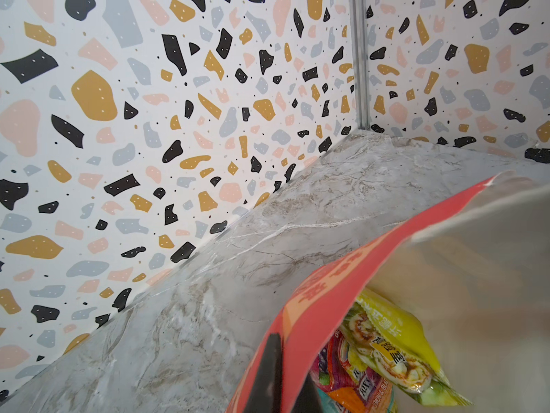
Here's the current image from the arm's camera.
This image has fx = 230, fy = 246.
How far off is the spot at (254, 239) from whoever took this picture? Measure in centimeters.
approximately 51.3 cm

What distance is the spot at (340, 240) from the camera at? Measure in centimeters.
approximately 43.9 cm

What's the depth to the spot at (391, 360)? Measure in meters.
approximately 0.185 m

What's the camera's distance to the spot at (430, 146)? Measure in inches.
approximately 22.4 in

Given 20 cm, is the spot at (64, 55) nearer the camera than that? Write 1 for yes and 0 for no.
0

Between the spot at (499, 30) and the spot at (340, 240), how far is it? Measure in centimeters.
approximately 48.4 cm

